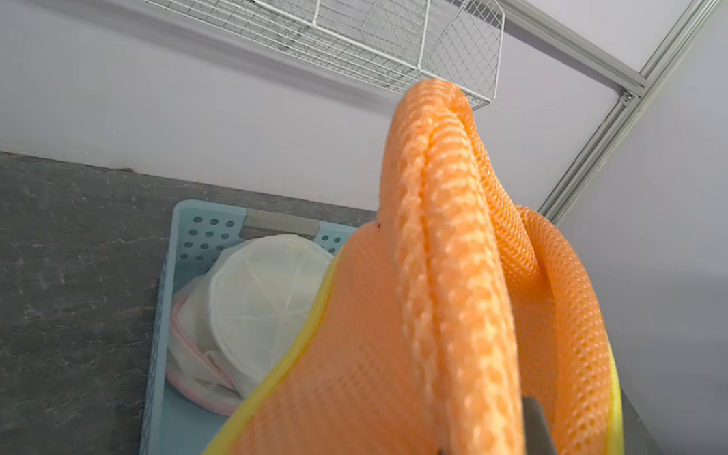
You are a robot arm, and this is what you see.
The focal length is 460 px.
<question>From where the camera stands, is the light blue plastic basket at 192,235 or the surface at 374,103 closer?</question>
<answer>The light blue plastic basket at 192,235, by the look of it.</answer>
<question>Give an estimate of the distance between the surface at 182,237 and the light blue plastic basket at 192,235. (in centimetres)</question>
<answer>Just about 0.8 cm.</answer>
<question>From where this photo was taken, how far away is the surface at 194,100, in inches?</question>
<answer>Roughly 23.9 in from the viewpoint.</answer>
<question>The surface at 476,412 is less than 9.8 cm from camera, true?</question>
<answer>yes</answer>
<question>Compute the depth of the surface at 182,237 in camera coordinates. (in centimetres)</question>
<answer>It's roughly 52.8 cm from the lens.</answer>
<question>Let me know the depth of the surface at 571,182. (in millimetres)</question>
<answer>I'd say 871 mm.</answer>
